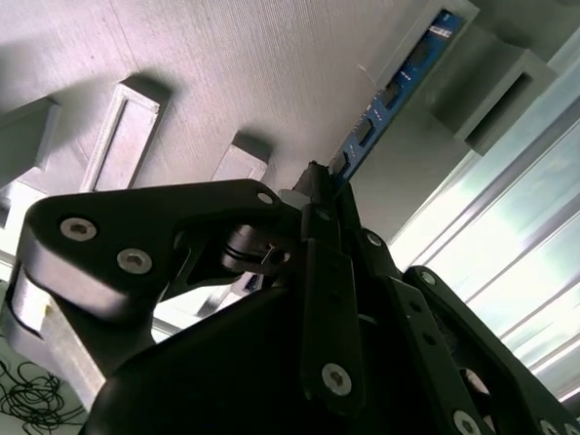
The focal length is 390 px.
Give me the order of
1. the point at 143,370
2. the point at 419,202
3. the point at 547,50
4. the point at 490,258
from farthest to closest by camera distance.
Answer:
1. the point at 490,258
2. the point at 419,202
3. the point at 547,50
4. the point at 143,370

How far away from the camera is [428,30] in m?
0.126

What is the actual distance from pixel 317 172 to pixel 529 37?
9.4 cm

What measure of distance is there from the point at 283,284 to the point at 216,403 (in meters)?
0.041

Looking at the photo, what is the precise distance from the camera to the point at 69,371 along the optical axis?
0.231 ft

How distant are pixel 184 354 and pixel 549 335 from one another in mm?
246

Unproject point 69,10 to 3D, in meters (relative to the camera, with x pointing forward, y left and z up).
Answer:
(0.142, 0.081, 0.076)

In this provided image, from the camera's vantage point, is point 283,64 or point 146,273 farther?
point 283,64

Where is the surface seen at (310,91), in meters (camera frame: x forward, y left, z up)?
(0.155, -0.008, 0.051)

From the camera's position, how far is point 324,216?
123mm

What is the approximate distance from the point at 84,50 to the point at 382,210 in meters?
0.142

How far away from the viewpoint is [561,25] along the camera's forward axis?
13.9cm

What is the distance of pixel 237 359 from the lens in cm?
6.9

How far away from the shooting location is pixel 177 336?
6.9 centimetres

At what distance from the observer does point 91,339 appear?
68 mm

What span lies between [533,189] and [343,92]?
0.105 m

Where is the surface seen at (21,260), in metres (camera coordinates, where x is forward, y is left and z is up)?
(0.073, 0.051, -0.008)

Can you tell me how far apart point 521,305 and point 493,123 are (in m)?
0.133

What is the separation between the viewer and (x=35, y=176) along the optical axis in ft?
0.587

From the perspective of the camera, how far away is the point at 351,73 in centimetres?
15.1

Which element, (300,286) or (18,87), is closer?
(300,286)

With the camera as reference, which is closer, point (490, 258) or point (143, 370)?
point (143, 370)

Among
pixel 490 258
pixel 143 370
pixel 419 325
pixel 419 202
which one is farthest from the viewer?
pixel 490 258
